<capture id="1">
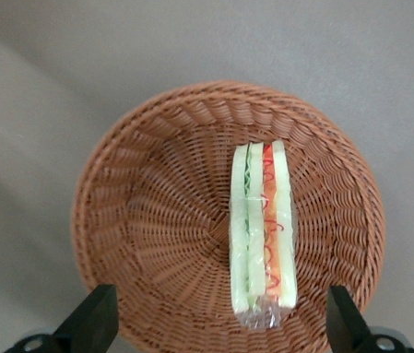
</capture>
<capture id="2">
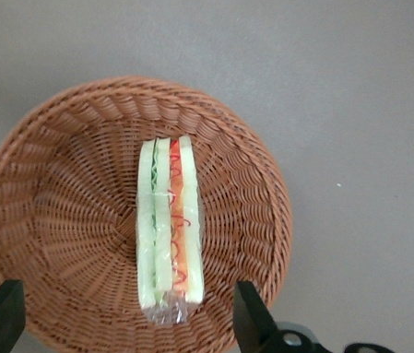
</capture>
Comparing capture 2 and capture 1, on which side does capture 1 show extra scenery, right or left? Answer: left
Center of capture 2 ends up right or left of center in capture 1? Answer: right
